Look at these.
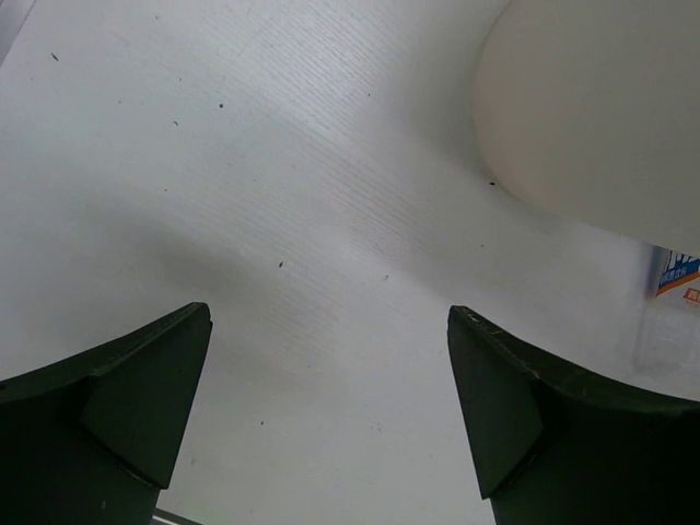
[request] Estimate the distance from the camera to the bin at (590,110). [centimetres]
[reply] Somewhere near 17.7cm.
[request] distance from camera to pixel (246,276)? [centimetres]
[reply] The depth is 28.4cm.
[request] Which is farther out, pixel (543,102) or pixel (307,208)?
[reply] Pixel (307,208), by depth.
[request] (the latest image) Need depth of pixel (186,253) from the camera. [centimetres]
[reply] 27.3cm from the camera.
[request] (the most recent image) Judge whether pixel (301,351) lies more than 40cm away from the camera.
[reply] nope
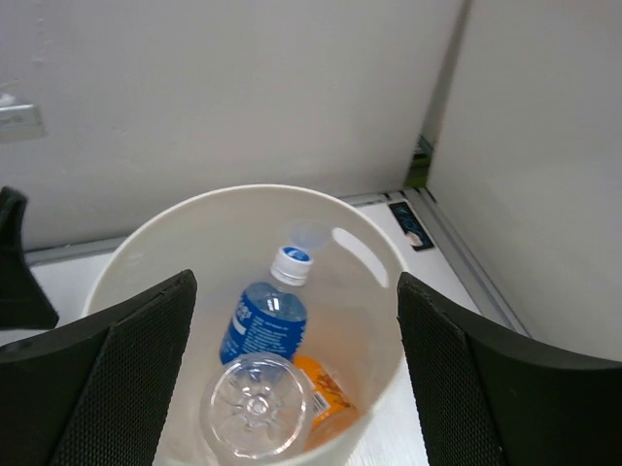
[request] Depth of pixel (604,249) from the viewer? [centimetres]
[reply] Maybe 35.6cm.
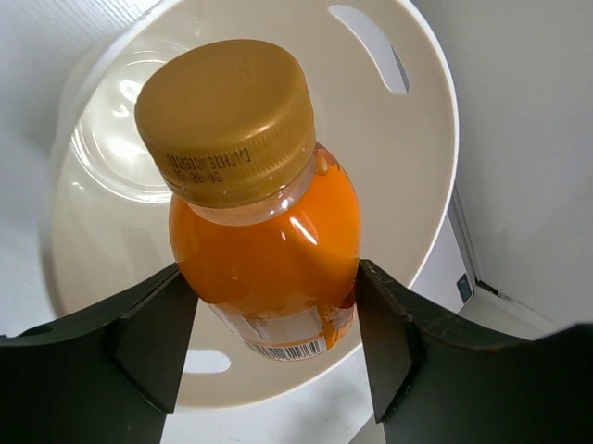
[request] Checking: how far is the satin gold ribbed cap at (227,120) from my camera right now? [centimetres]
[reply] I'd estimate 7.2cm.
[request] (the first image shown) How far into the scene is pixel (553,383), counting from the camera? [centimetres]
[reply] Around 8.1cm.
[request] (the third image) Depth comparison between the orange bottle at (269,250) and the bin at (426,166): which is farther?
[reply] It would be the bin.
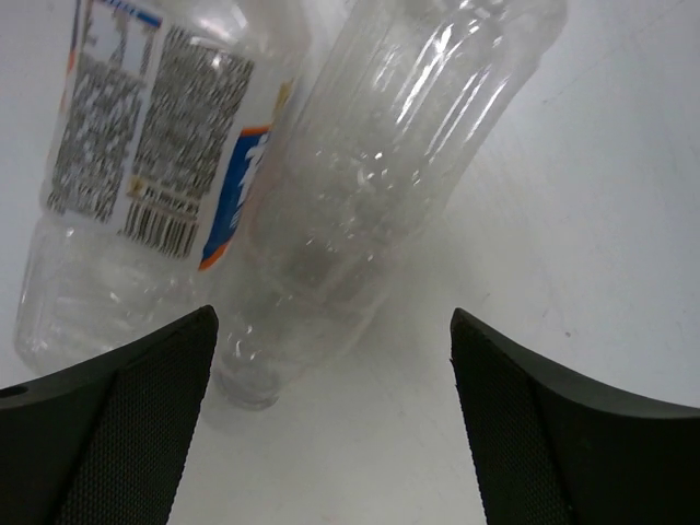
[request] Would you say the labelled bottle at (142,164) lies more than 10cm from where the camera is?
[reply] yep
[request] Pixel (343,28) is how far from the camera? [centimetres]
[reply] I'd say 17.1cm.
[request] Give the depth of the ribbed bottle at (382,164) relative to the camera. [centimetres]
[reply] Approximately 19.2cm.
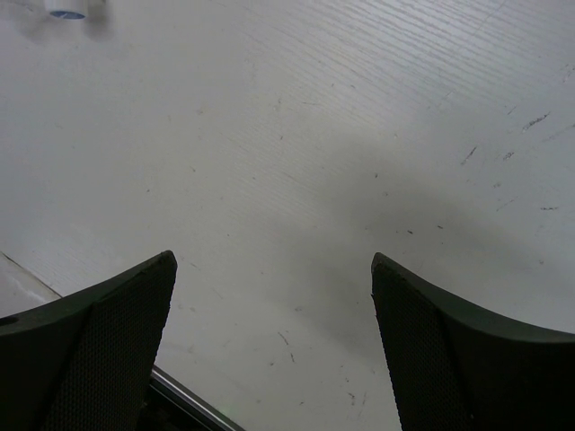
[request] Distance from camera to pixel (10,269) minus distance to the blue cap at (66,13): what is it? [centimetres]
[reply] 17.6cm more distance.
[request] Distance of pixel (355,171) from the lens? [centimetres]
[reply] Depth: 27.7cm.
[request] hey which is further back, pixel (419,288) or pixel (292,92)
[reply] Pixel (292,92) is more distant.
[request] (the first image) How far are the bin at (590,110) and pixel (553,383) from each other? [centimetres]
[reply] I get 14.5cm.
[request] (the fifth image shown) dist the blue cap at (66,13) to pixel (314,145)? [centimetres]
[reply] Looks like 23.0cm.
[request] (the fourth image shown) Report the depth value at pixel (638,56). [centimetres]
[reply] I'd estimate 17.6cm.
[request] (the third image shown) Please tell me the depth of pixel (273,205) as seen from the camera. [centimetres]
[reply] About 9.0cm.
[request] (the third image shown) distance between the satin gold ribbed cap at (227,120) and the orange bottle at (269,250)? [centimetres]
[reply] Straight line: 3.9cm.
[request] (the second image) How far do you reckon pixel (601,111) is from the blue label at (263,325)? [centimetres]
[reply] Straight line: 34.9cm.
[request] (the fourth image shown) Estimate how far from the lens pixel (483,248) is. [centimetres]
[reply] Roughly 20.9cm.
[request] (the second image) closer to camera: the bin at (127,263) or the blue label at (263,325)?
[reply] The closer one is the bin.
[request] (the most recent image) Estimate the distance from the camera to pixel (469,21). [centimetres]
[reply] Around 22.6cm.
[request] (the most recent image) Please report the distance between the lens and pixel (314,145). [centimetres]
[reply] It's about 28.2cm away.
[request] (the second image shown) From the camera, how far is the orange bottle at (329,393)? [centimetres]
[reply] 34.1cm.
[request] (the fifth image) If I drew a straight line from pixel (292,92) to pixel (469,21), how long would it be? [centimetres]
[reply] They're about 12.8cm apart.
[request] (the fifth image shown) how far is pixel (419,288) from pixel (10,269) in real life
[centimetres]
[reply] Roughly 54.3cm.
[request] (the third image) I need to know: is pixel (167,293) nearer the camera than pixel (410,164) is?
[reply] yep
